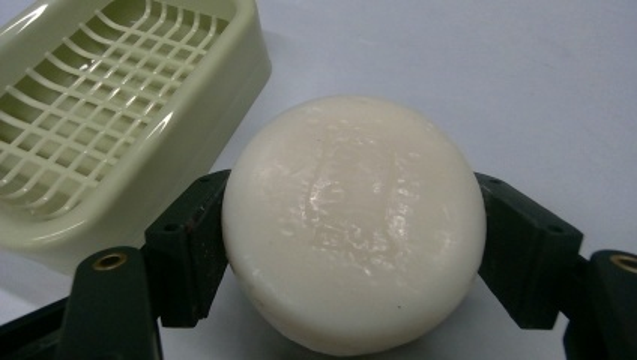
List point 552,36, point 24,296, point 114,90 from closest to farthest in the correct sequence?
point 24,296 < point 114,90 < point 552,36

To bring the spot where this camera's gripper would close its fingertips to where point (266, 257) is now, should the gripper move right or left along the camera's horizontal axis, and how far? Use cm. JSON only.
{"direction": "left", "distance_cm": 2.0}

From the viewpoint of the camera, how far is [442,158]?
77 mm

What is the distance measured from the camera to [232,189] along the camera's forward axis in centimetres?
7.8

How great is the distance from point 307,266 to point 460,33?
0.156 meters

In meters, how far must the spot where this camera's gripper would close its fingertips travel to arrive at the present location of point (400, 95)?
0.064

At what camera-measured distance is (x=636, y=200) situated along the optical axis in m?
0.124

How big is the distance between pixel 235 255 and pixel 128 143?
0.244 ft

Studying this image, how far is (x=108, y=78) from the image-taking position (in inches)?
5.25

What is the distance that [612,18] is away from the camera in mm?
172

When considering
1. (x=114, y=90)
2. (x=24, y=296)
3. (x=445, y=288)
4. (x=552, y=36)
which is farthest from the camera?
(x=552, y=36)

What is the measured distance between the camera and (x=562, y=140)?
0.137m

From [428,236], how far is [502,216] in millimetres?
23

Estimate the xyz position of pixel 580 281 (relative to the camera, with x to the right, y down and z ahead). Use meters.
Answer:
(0.051, 0.020, 0.063)

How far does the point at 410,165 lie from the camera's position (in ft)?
0.248

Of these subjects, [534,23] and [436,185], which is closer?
[436,185]

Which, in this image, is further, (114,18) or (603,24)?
(603,24)

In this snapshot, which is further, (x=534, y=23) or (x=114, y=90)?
(x=534, y=23)

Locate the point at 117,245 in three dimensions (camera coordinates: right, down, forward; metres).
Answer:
(-0.060, 0.020, 0.097)

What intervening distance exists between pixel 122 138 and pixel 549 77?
187 millimetres

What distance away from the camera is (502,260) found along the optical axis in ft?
0.254

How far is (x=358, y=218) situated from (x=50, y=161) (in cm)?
11.1

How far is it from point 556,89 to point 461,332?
0.121 meters

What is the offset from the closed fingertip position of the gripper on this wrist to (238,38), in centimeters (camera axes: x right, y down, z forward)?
(-3.8, -5.9, 0.8)

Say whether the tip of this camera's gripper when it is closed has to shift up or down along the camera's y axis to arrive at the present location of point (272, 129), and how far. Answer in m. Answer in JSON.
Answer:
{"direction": "up", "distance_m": 0.019}

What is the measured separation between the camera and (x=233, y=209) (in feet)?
0.248

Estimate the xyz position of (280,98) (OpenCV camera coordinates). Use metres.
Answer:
(-0.017, -0.037, 0.148)
